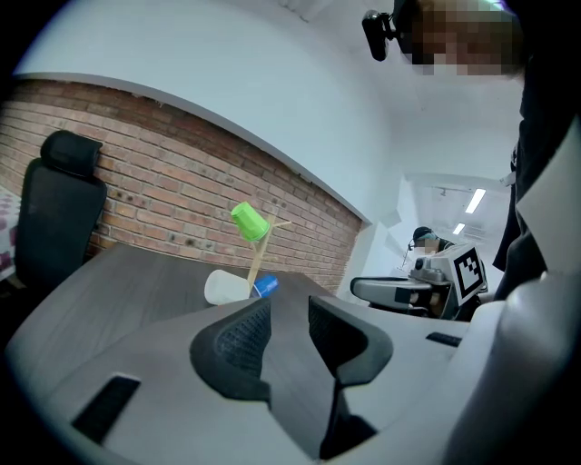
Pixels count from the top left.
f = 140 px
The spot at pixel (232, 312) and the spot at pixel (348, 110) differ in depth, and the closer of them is the spot at pixel (232, 312).
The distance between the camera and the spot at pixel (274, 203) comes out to 85 cm.
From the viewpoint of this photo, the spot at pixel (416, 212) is 308 cm away.
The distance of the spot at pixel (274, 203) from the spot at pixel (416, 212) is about 430 cm.
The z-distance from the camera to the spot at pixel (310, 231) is 108 cm.
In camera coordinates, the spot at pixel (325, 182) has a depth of 87 cm.
